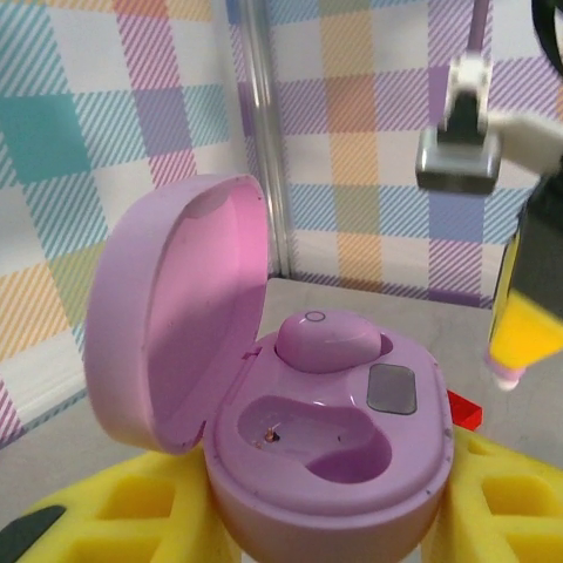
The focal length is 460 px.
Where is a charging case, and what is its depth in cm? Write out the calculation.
Position in the image: (329, 462)
Endpoints: (110, 236), (418, 541)
Size in the image = sqrt((418 - 110)^2 + (541 - 236)^2) = 433 px
Physical size ≈ 5.7 cm
Depth = focal length * physical size / size in the image = 460 * 5.7 / 433 = 6.1 cm
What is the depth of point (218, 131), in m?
0.752
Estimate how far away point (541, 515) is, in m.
0.065
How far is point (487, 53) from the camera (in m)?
0.630
